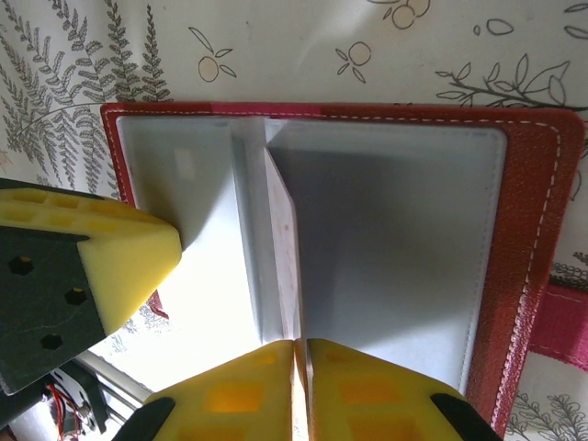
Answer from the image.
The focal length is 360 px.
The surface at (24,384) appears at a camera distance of 11.4 cm.
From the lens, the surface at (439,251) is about 9.6 cm away.
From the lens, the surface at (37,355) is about 11.2 cm away.
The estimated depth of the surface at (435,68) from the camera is 8.3 cm.
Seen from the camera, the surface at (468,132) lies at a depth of 8.2 cm.
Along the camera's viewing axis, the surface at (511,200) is 8.3 cm out.
